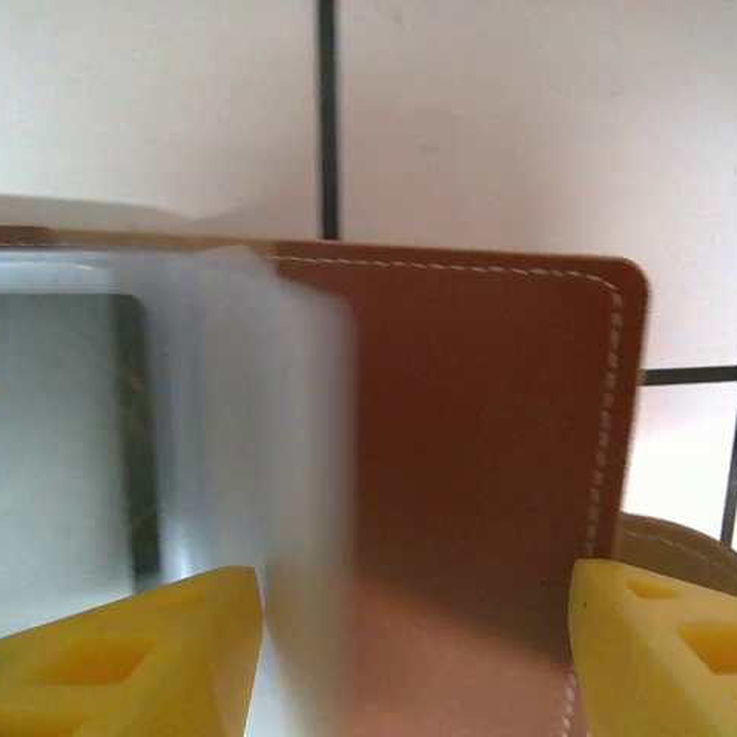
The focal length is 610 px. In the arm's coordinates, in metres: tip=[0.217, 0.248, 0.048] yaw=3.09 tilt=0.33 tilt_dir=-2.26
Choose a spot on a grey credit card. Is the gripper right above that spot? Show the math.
Grey credit card: at (19, 462)
Where the gripper would land: (408, 581)
Gap right in the image ≈ -0.068 m
Gap up in the image ≈ 0.016 m
Image right, in the arm's axes = (cos(yaw), sin(yaw)) = (cos(3.09), sin(3.09)) = (-0.999, 0.052)
Image up, in the arm's axes = (-sin(yaw), cos(yaw)) = (-0.052, -0.999)
Move = gap right × image right + gap up × image up = -0.068 × (-0.999, 0.052) + 0.016 × (-0.052, -0.999) = (0.067, -0.020) m
New position = tip + move = (0.217, 0.248) + (0.067, -0.020) = (0.284, 0.228) m
Distance to move = √(0.067² + (-0.020)²) = 0.070 m
Lined up (within 0.02 m)? 0.070 ≥ 0.02, so no
